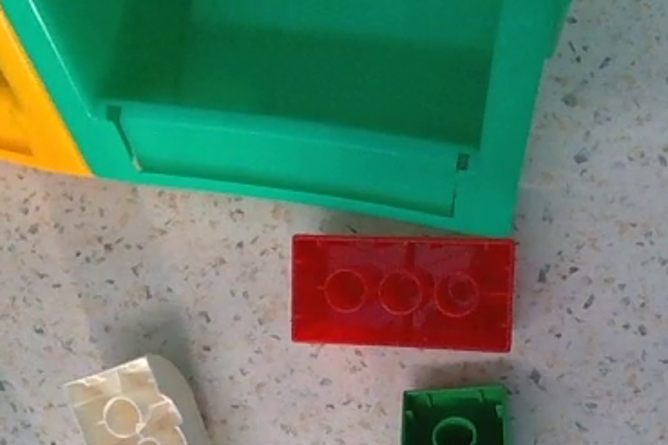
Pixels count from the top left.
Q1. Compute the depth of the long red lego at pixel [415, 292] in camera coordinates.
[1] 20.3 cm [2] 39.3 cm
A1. [1]

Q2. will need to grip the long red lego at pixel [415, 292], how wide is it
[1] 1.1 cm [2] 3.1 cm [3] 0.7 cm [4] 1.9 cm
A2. [2]

